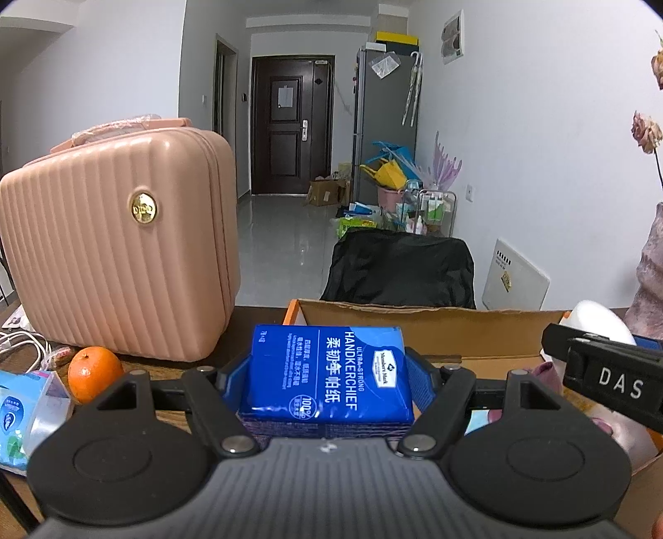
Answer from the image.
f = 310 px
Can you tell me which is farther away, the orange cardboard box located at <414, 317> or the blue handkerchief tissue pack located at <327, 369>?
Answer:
The orange cardboard box
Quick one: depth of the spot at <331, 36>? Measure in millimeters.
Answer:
3432 millimeters
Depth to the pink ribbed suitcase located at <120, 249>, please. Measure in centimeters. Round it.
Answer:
23 centimeters
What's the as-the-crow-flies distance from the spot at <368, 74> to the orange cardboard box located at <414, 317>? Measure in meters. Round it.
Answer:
2.72 meters
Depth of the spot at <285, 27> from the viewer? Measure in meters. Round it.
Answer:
3.27 meters
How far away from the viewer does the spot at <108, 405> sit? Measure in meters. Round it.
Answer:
0.07 meters
